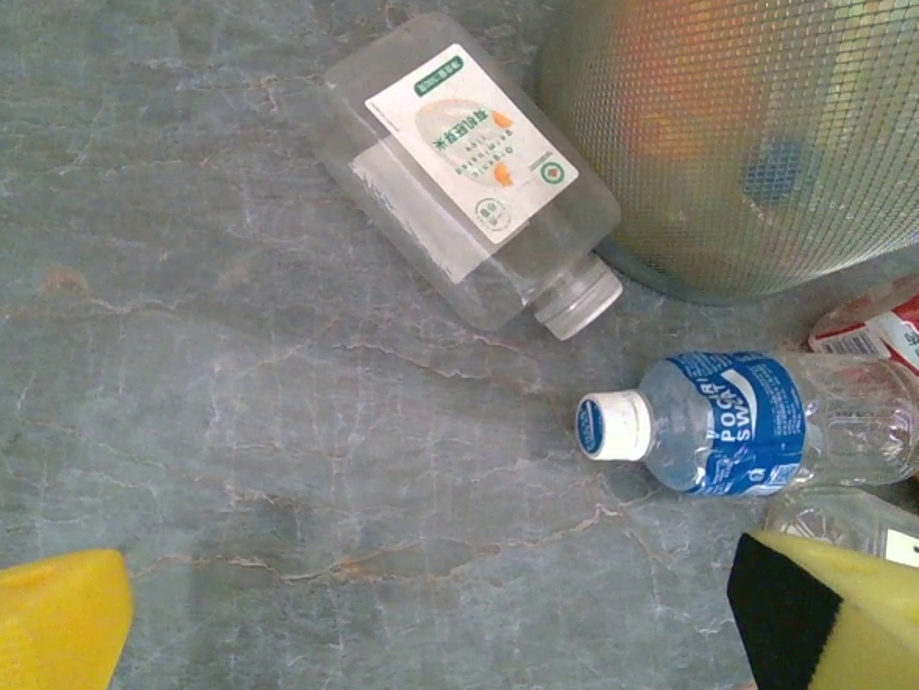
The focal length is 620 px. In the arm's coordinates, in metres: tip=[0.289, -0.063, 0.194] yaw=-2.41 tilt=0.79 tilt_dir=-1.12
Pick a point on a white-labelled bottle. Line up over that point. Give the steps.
White-labelled bottle: at (467, 167)
Where the gripper would land: (319, 542)
Offset right in the image ≈ 0.054 m
Offset up in the image ≈ 0.160 m
Image right, in the arm's axes = (cos(yaw), sin(yaw)) = (cos(-2.41), sin(-2.41)) = (-0.744, -0.668)
Image up, in the arm's axes = (-sin(yaw), cos(yaw)) = (0.668, -0.744)
Move = offset right × image right + offset up × image up = 0.054 × (-0.744, -0.668) + 0.160 × (0.668, -0.744) = (0.067, -0.155) m
Goal = tip + move = (0.289, -0.063) + (0.067, -0.155) = (0.356, -0.218) m
Length of the move = √(0.067² + (-0.155)²) = 0.169 m
Lined up before moving (within 0.02 m)? 0.169 ≥ 0.02, so no
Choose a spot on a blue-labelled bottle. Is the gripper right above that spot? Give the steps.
Blue-labelled bottle: at (740, 422)
Where the gripper would land: (319, 542)
Offset right in the image ≈ 0.167 m
Offset up in the image ≈ 0.047 m
Image right, in the arm's axes = (cos(yaw), sin(yaw)) = (cos(-2.41), sin(-2.41)) = (-0.744, -0.668)
Image up, in the arm's axes = (-sin(yaw), cos(yaw)) = (0.668, -0.744)
Move = offset right × image right + offset up × image up = 0.167 × (-0.744, -0.668) + 0.047 × (0.668, -0.744) = (-0.093, -0.147) m
Goal = tip + move = (0.289, -0.063) + (-0.093, -0.147) = (0.196, -0.210) m
Length of the move = √((-0.093)² + (-0.147)²) = 0.174 m
Lined up (within 0.02 m)? 0.174 ≥ 0.02, so no
